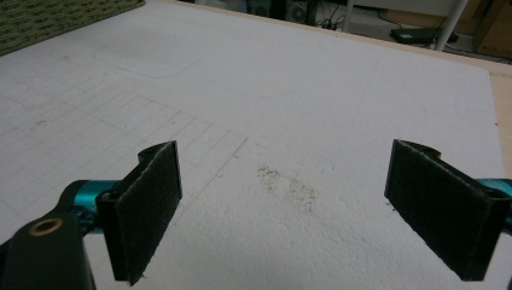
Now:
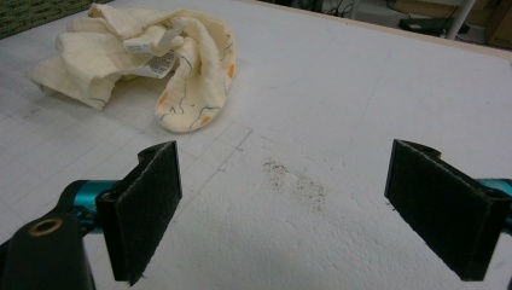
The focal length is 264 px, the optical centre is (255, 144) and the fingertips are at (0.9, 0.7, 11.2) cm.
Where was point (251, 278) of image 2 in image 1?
[247, 274]
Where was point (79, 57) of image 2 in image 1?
[83, 71]
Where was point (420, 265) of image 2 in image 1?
[403, 260]
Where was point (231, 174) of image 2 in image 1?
[227, 179]
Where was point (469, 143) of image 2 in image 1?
[450, 147]
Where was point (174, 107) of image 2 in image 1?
[173, 117]
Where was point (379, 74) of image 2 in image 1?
[367, 84]
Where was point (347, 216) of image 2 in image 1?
[336, 217]
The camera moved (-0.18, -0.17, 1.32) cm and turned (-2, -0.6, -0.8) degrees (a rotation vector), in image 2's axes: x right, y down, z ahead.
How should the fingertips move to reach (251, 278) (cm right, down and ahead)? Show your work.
In image 1: (247, 274)
Lens distortion: small
Corrected for the turn = (247, 274) rotated by (2, 0.6, 0.8) degrees = (248, 263)
Shift in y = 263 - 278 = -15 px
Pixels from centre = 263 - 144 = 119 px
Depth = (focal length * move down - pixels from centre * move ahead) / shift = (264 * (-0.17) - 119 * 1.32) / (-15) = (-44.88 - 157.08) / (-15) = -201.96 / (-15) = 13.5 cm
Right of the camera = (x - centre x) * depth / focal length = (251 - 255) * 13.5 / 264 = -0.2 cm
Down from the camera = (y - centre y) * depth / focal length = (278 - 144) * 13.5 / 264 = 6.9 cm
From the fingertips = (right, down, depth) - fingertips = (-0.2, 6.9, 13.5) - (0.9, 0.7, 11.2) = (-1.1, 6.2, 2.3) cm
Between the fingers? no
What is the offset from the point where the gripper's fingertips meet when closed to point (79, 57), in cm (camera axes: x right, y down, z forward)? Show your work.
In image 1: (83, 71)
Lens distortion: small
Corrected for the turn = (83, 71) rotated by (2, 0.6, 0.8) degrees = (86, 59)
Shift in x = 86 - 79 = 7 px, too small to triangulate
Estimated depth ≈ 20.9 cm
Right of the camera ≈ -14.2 cm
Down from the camera ≈ -7.0 cm
From the fingertips = (right, down, depth) - fingertips = (-14.2, -7.0, 20.9) - (0.9, 0.7, 11.2) = (-15.1, -7.7, 9.7) cm
Between the fingers? no
